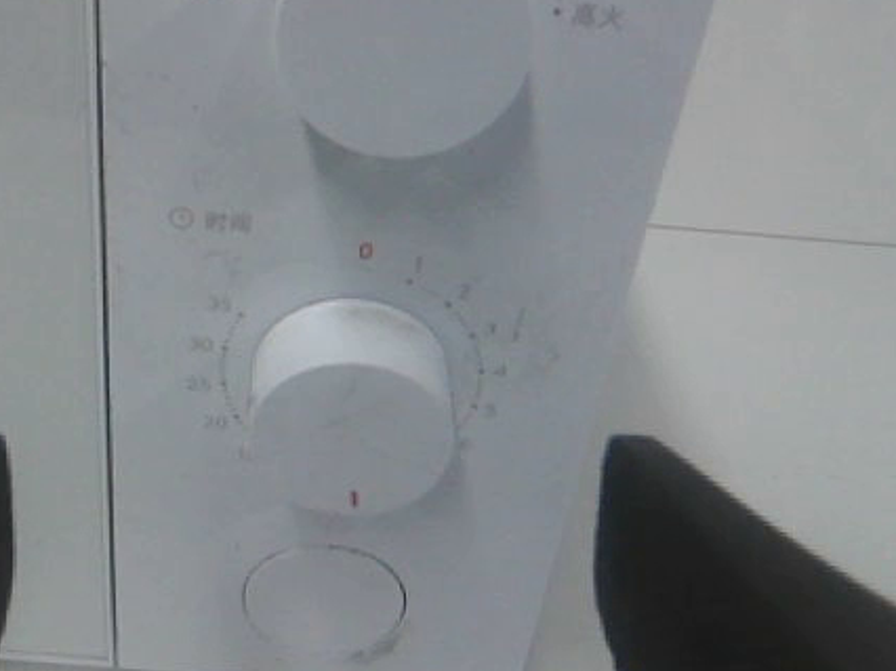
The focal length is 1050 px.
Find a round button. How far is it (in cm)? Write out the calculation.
Pixel: (320, 600)
Edge pixels: (245, 602), (404, 602)
Size in pixels = 404 - 245 = 159 px
True size ≈ 3.5 cm
Depth = focal length · true size / size in pixels = 1050 · 3.5 / 159 = 23.1 cm
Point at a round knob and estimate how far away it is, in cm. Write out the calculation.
Pixel: (354, 409)
Edge pixels: (353, 299), (353, 514)
Size in pixels = 514 - 299 = 215 px
True size ≈ 4.0 cm
Depth = focal length · true size / size in pixels = 1050 · 4.0 / 215 = 19.5 cm
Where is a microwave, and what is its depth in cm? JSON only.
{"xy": [186, 131], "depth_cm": 17.3}
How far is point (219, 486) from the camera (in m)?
0.214
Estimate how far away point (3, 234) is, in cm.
18.6
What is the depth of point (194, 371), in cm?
19.9
